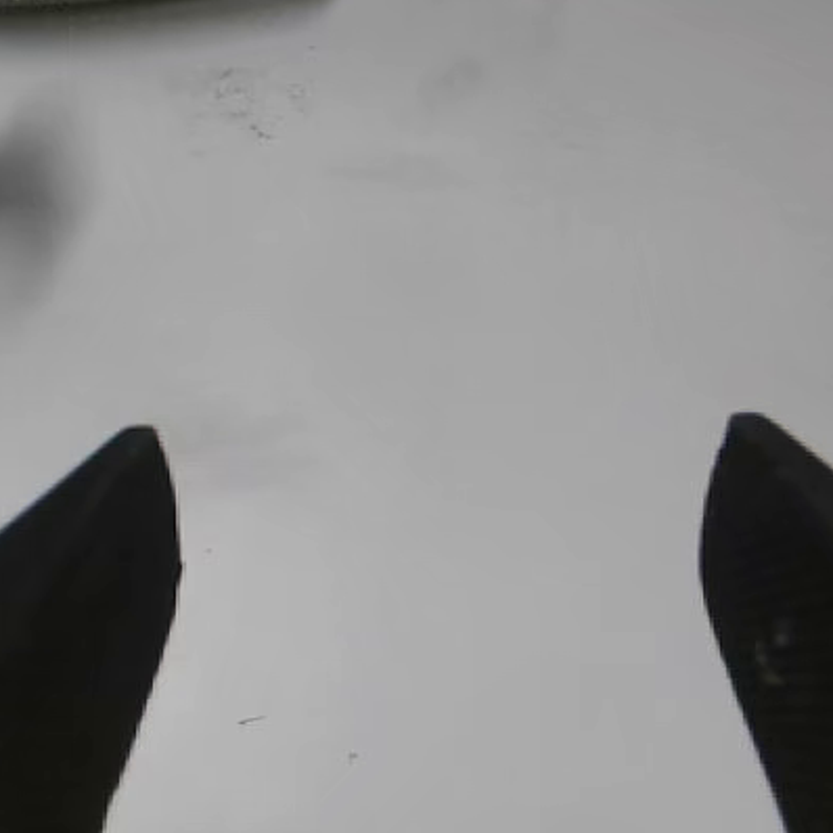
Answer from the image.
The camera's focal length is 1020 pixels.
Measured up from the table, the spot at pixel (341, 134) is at 0.0 centimeters.
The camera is 32.3 centimeters above the table.
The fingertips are 21.3 centimeters off the table.
